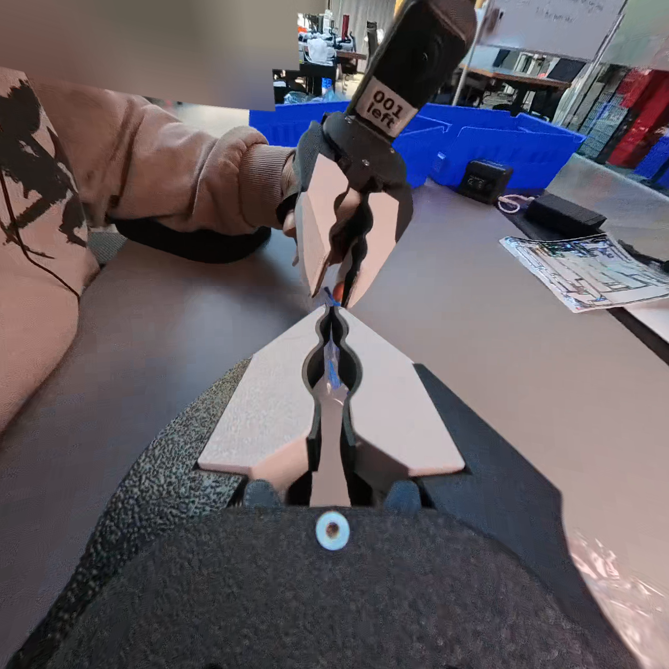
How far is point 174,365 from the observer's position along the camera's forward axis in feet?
0.76

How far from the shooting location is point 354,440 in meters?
0.07

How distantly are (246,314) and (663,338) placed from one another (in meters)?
0.45

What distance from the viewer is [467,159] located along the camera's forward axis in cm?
54.1

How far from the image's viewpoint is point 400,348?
26.4cm

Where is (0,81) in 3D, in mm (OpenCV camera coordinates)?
(-240, -182, 202)

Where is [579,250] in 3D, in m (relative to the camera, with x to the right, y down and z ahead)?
(0.383, -0.132, 0.438)

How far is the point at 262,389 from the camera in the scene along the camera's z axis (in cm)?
8.4

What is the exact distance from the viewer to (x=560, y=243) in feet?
1.48

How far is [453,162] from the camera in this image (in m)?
0.54

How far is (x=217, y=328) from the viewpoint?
0.26 metres

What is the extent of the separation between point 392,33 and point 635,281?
17.31 inches

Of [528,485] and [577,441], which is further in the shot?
[577,441]

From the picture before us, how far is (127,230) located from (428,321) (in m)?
0.37

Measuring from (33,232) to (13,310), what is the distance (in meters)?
0.07

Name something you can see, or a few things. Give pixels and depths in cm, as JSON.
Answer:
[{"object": "printed instruction booklet", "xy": [586, 275], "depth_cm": 38.4}]

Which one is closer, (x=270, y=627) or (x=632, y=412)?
(x=270, y=627)

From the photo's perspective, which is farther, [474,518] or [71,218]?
[71,218]
